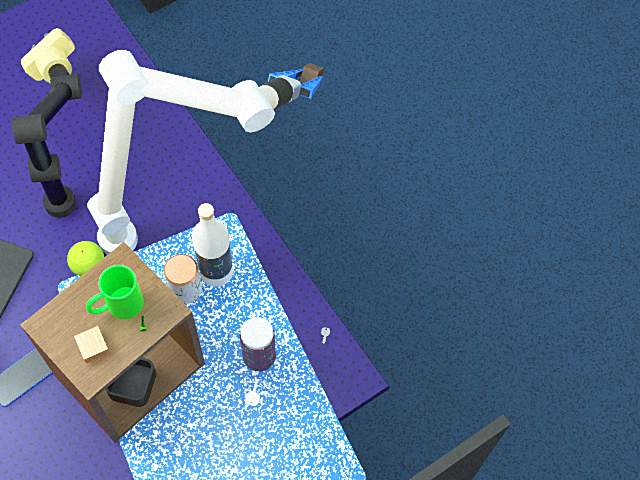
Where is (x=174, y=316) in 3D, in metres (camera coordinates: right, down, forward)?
(-0.273, 0.144, 1.947)

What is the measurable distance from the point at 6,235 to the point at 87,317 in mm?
520

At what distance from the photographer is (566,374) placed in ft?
10.503

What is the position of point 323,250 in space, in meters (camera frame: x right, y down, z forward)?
(0.011, 0.034, 3.365)

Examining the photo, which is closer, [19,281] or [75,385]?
[75,385]

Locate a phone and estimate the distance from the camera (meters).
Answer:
[22, 377], 2.204 meters

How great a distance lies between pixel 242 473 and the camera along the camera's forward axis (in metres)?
2.132

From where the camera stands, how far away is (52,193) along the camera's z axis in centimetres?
229.7

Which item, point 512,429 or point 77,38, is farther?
point 512,429

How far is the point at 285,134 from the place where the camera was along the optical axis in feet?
11.645

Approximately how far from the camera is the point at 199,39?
3.711 metres

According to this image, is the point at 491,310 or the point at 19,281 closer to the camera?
the point at 19,281

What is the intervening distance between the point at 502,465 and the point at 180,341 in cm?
130.2

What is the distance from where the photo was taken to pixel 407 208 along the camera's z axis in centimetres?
343.7

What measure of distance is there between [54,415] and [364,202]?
1530 mm

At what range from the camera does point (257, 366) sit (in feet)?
7.179

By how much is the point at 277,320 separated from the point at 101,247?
42.8 centimetres

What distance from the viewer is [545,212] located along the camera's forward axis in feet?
11.289

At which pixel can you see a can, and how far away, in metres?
(183, 277), 2.197 metres
